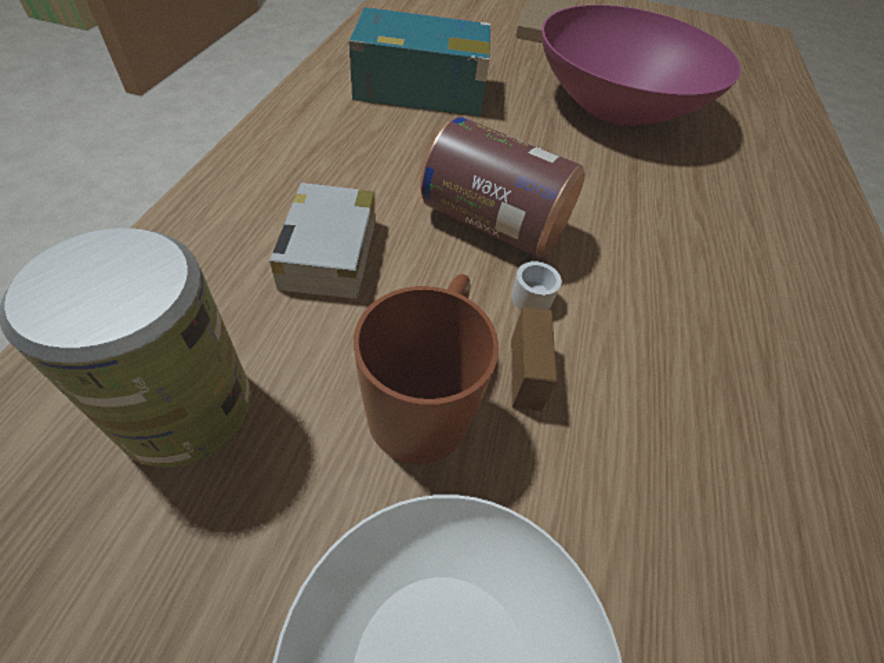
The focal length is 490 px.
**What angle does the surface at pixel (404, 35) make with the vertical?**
90°.

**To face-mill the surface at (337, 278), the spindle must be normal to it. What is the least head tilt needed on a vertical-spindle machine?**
90°.

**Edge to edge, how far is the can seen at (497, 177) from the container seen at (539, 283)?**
0.011m.

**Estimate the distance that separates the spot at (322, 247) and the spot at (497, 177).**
0.134m.

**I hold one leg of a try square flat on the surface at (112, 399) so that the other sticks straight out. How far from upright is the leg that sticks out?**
90°.

